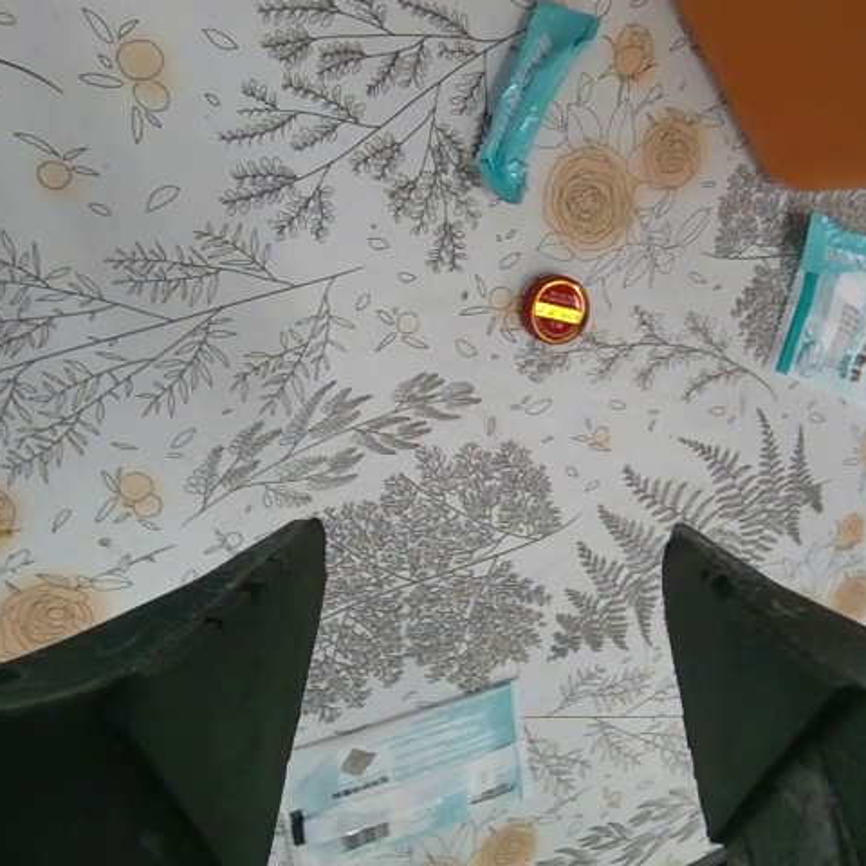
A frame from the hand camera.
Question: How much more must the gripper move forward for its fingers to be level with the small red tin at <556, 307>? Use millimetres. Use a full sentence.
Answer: Moving straight along its axis, the tool tip reaches the level of the small red tin at <556, 307> after 143 mm.

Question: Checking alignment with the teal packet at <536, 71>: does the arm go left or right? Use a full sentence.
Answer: Measured against the claw, the teal packet at <536, 71> lies right.

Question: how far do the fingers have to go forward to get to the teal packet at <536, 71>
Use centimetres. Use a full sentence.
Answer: In the gripper's forward direction, the gap from the tips to the teal packet at <536, 71> measures 18.9 cm.

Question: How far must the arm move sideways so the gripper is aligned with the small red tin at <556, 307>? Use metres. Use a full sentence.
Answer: Taken left-right from the claw, the small red tin at <556, 307> is located 0.023 m right.

